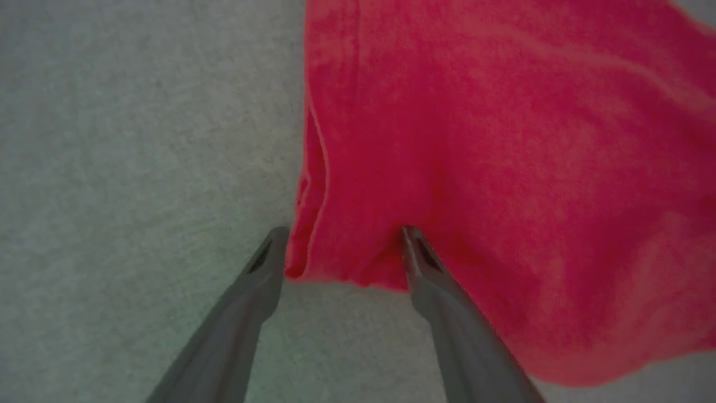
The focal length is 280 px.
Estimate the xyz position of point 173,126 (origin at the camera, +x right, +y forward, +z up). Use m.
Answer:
(-0.068, 0.102, 0.026)

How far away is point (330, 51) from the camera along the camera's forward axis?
0.097 meters

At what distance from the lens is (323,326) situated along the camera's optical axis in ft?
0.340

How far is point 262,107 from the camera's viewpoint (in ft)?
0.352

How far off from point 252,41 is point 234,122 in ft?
0.115

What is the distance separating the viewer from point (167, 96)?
10.3 centimetres

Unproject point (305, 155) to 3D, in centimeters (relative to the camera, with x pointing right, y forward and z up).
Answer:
(-1.8, 10.0, 1.4)

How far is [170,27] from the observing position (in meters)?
0.106

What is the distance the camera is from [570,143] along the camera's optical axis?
4.34 inches

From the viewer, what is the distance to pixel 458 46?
4.22 inches

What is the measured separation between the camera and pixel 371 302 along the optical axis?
107mm

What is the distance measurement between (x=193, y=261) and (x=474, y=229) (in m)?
0.106

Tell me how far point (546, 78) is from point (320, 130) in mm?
95

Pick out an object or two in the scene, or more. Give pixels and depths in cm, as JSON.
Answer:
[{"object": "garment", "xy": [503, 139], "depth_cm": 11.2}]

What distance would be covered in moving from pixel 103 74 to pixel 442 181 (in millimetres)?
136
